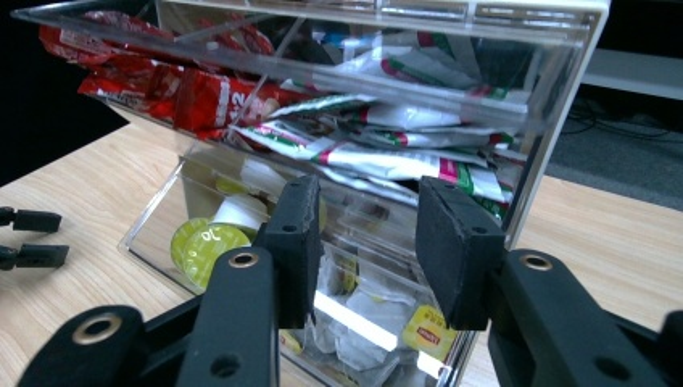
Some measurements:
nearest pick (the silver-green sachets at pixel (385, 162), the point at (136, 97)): the silver-green sachets at pixel (385, 162)
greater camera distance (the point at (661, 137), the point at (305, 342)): the point at (661, 137)
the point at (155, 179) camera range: 48.6 centimetres
